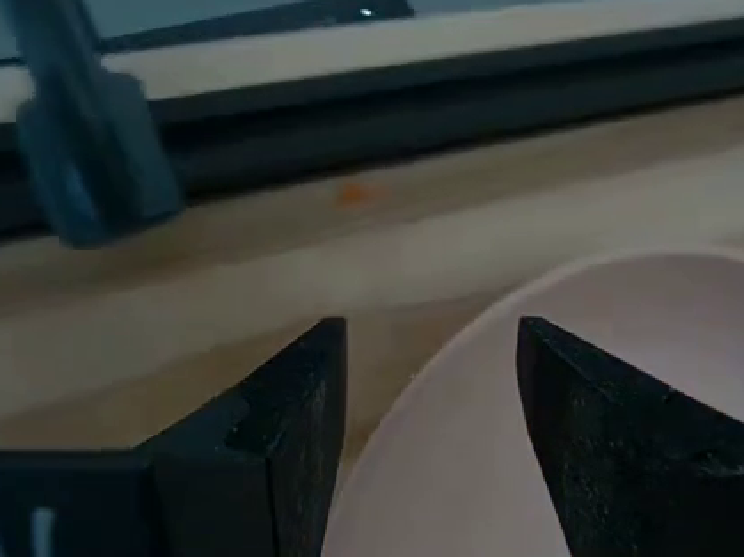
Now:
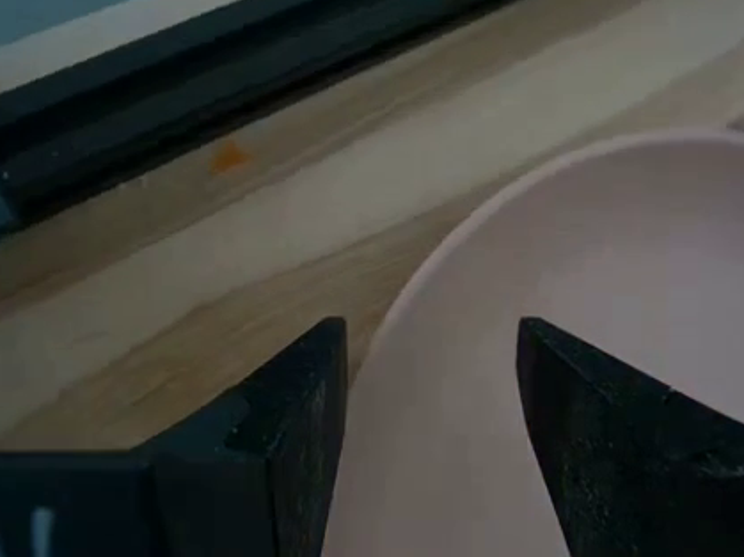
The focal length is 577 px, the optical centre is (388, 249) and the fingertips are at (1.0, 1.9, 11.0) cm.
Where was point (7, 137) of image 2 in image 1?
[188, 133]
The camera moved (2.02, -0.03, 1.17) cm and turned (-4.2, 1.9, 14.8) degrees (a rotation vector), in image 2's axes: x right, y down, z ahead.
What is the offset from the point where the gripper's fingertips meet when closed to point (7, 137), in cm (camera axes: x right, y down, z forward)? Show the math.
Match in image 1: (188, 133)
Lens distortion: small
With the camera's turn undone = (188, 133) rotated by (4.2, -1.9, -14.8) degrees = (134, 146)
Shift in x = 134 - 7 = 127 px
Pixels from centre = 134 - 388 = -254 px
Depth = (focal length * move right - pixels from centre * move ahead) / shift = (577 * 2.02 - (-254) * 1.17) / 127 = (1165.54 - (-297.18)) / 127 = 1462.72 / 127 = 11.5 cm
Right of the camera = (x - centre x) * depth / focal length = (7 - 388) * 11.5 / 577 = -7.6 cm
Down from the camera = (y - centre y) * depth / focal length = (137 - 249) * 11.5 / 577 = -2.2 cm
Offset = (right, down, depth) - fingertips = (-7.6, -2.2, 11.5) - (1.0, 1.9, 11.0) = (-8.6, -4.1, 0.5) cm
Would the fingertips close on that exact spot? no
